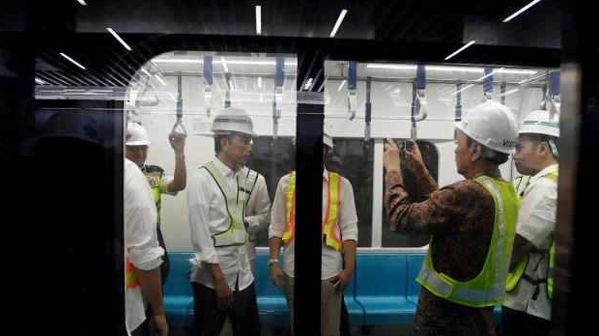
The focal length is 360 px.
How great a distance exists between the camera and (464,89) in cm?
146

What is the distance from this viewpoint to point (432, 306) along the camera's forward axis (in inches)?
61.5

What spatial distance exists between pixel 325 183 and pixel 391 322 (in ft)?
2.68

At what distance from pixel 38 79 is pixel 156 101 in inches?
15.9

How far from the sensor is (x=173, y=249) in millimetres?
1449

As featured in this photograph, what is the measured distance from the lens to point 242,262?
1.47 meters

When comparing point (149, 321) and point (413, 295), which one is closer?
point (149, 321)

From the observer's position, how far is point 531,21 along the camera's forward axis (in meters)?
1.38

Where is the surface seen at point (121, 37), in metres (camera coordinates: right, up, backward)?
(-0.65, 0.48, -1.32)

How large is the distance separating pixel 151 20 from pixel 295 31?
0.53 m

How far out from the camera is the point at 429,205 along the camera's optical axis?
148cm

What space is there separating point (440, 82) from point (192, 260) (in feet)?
4.04

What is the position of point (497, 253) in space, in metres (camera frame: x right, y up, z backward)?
(0.86, -0.37, -1.56)

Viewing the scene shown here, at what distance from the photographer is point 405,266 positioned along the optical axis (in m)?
1.91

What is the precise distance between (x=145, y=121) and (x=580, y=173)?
1.75m

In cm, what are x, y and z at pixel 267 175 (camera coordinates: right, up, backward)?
(-13, -3, -146)

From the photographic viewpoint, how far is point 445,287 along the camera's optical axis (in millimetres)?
1556

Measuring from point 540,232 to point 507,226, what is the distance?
143mm

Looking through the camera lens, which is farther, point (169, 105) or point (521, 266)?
point (521, 266)

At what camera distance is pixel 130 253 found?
4.68 feet

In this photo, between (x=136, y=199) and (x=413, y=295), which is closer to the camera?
(x=136, y=199)
